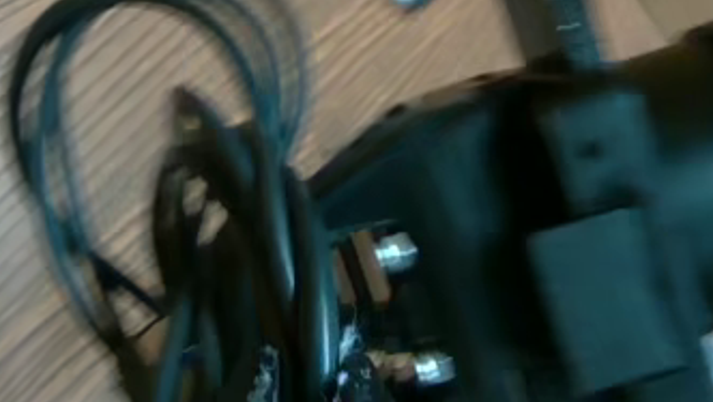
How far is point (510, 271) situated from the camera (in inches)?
4.50

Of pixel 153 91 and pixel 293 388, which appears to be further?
pixel 153 91

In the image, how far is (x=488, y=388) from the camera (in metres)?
0.116

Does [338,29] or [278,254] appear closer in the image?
[278,254]

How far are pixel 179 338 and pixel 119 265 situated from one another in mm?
257

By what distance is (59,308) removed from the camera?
0.345 metres

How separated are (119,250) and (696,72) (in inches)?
12.29

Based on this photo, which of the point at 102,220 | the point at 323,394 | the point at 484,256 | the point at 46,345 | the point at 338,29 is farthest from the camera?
the point at 338,29

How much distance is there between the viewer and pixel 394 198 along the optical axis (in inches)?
4.50

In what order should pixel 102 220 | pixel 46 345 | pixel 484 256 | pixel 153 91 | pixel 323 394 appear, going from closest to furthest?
pixel 323 394
pixel 484 256
pixel 46 345
pixel 102 220
pixel 153 91

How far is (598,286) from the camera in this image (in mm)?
104

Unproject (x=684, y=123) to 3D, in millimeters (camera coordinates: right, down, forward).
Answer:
(58, -14, 125)

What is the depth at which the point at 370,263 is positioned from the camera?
0.396ft

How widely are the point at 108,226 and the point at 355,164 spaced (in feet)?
0.944

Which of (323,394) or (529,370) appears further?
(529,370)

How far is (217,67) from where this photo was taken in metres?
0.442

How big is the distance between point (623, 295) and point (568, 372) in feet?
0.062

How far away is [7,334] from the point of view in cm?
32.7

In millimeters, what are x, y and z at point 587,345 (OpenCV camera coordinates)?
(34, 21, 106)

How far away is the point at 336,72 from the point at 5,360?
11.39 inches

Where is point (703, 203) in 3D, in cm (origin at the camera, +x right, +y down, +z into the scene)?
(5.9, 0.0, 12.2)

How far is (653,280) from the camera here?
0.103 meters
